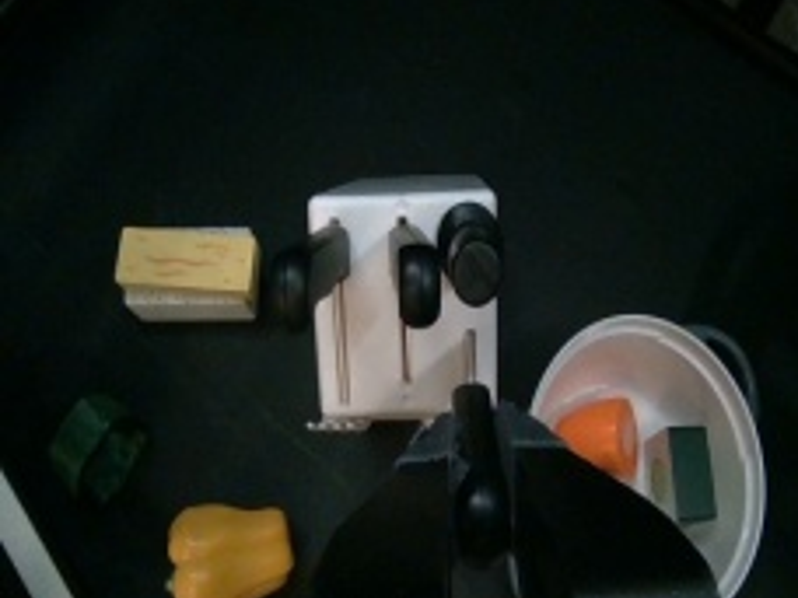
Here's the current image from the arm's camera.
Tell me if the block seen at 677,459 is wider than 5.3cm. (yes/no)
no
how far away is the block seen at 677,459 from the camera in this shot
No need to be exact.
roughly 29cm
